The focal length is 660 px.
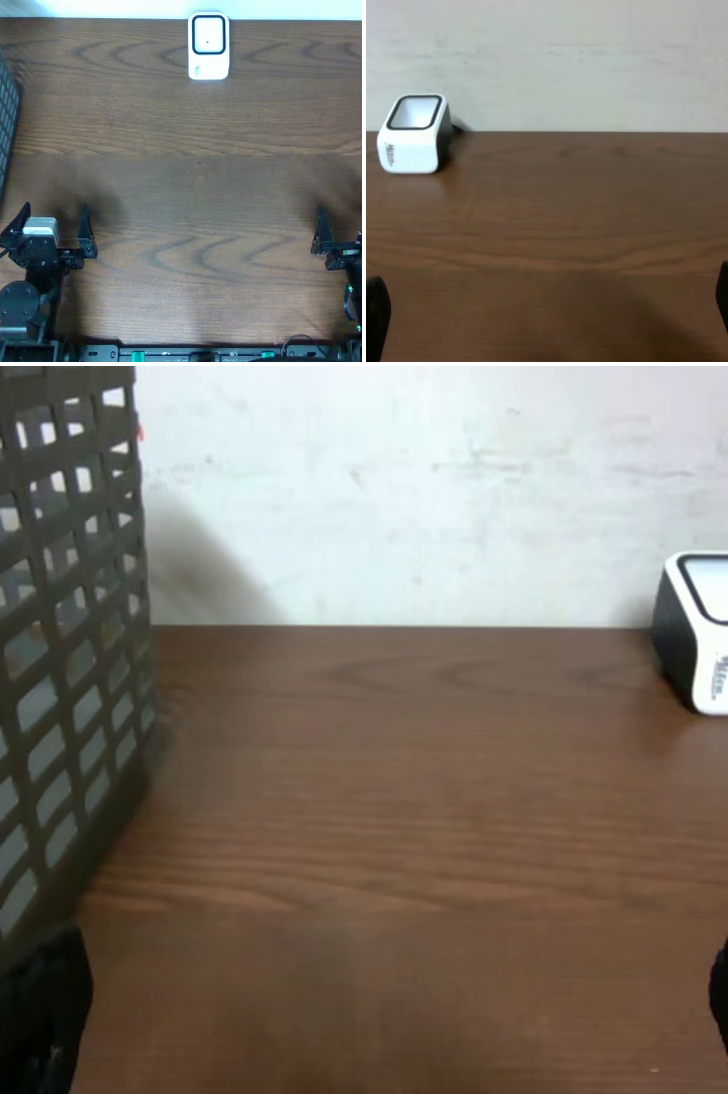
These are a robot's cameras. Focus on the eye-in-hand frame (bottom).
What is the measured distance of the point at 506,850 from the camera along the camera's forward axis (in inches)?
14.03

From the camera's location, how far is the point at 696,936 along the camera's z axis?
30.1 cm

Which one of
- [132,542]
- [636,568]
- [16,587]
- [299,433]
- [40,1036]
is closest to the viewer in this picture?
[40,1036]

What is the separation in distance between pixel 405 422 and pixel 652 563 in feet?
0.815

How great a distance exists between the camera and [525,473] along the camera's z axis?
1.758 feet

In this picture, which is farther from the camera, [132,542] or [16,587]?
[132,542]

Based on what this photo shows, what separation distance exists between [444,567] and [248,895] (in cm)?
35.7

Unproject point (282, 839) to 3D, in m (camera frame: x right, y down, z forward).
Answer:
(-0.045, 0.061, 0.368)

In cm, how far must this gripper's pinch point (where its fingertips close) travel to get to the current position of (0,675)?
19.2

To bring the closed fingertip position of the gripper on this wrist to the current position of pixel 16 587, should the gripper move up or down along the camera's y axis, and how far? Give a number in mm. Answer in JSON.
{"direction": "up", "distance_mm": 85}

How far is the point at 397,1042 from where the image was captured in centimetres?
26.3

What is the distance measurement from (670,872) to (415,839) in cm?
13.6

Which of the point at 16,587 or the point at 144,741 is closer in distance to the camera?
the point at 16,587

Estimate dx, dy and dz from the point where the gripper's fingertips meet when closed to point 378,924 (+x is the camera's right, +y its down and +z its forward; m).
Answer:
(0.004, 0.060, 0.220)

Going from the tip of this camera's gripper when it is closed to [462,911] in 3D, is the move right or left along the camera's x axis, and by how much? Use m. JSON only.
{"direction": "right", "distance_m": 0.045}

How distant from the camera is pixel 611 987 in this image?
28.1 cm

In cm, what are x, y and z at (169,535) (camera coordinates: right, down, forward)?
(-16.7, -16.8, 57.3)

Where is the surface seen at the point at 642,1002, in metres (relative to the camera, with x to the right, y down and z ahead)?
(0.119, 0.117, 0.274)

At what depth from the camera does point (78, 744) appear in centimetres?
29.4

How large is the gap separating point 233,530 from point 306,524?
0.207ft

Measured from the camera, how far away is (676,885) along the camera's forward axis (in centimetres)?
33.0

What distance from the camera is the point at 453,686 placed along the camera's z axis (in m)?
0.517

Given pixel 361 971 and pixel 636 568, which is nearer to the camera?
pixel 361 971

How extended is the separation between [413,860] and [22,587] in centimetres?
22.2

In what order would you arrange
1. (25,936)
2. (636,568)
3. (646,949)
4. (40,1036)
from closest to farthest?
(40,1036) < (25,936) < (646,949) < (636,568)

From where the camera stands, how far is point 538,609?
597 millimetres

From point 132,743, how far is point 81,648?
0.266 feet
